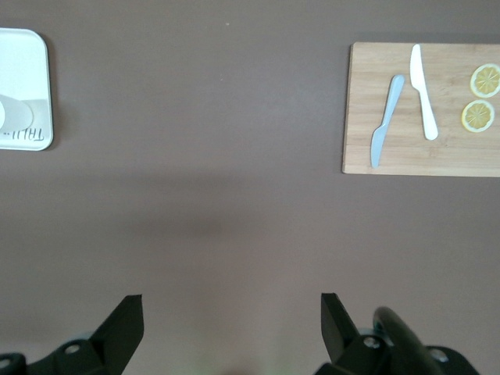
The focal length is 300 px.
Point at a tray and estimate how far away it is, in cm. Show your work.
Position in the image: (23, 62)
Edge pixels: (26, 29), (26, 150)
Size in pixels = 150 - 29 = 121 px
True size: about 22.3 cm
Distance from the camera = focal length * true size / size in pixels = 300 * 22.3 / 121 = 55.3 cm
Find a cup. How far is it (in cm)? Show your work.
Position in the image: (12, 114)
Edge pixels: (16, 99), (16, 130)
Size in pixels = 130 - 99 = 31 px
True size: about 5.7 cm
Distance from the camera = focal length * true size / size in pixels = 300 * 5.7 / 31 = 55.2 cm
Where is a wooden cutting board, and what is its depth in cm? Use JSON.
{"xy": [437, 156], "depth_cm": 57.7}
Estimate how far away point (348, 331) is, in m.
0.114
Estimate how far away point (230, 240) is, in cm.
62.5
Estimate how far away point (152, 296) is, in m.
0.650
